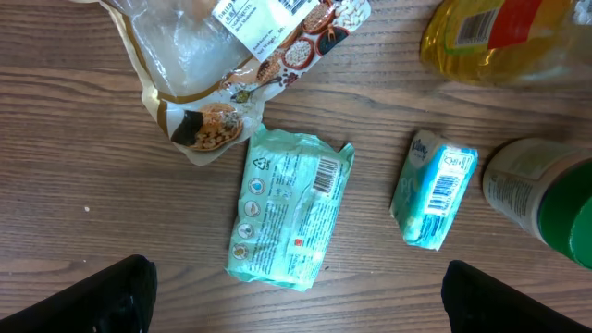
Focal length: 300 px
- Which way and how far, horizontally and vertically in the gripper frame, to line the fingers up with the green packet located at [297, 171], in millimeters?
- right: 1 millimetre, down: 27 millimetres
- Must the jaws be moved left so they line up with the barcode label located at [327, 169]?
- no
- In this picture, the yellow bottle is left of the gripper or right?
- right
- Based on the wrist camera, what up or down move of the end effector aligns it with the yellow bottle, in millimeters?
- up: 63 millimetres
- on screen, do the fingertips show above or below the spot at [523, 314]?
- above
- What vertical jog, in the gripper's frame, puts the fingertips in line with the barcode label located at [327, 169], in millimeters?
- down: 26 millimetres
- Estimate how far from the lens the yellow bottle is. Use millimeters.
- approx. 131 millimetres
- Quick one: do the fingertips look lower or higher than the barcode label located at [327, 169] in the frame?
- lower
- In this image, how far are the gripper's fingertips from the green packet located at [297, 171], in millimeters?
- approx. 126 millimetres
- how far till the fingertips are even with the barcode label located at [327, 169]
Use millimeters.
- approx. 124 millimetres
